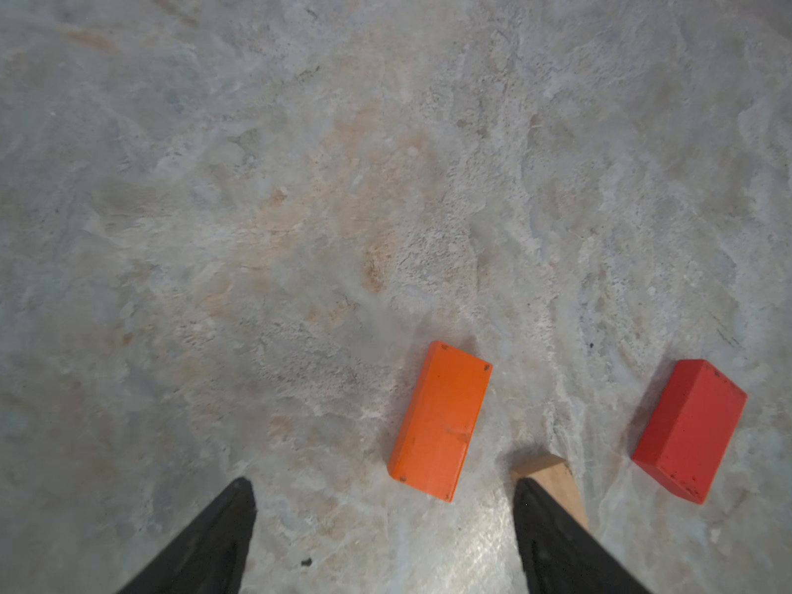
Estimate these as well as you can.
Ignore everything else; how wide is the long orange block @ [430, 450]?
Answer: ~3.1 centimeters
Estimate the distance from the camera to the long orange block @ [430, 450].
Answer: ~14.7 centimeters
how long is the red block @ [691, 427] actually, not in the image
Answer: ~6.2 centimeters
